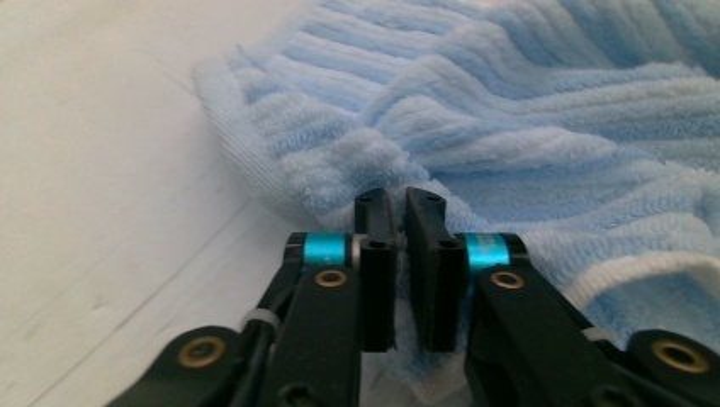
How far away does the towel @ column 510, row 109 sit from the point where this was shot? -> ~13.8 centimeters
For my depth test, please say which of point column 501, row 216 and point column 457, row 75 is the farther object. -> Point column 457, row 75
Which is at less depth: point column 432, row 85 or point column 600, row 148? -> Point column 600, row 148
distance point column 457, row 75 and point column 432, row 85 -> ~1.2 centimeters
